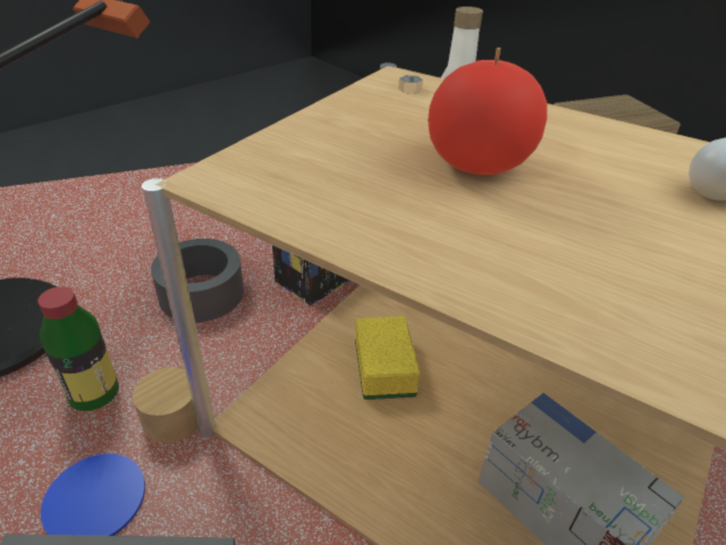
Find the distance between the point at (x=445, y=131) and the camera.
372 mm
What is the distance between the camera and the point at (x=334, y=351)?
629 mm
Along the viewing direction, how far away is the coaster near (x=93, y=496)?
484 mm
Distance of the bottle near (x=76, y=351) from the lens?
511 mm
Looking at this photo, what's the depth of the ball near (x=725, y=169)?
362 mm
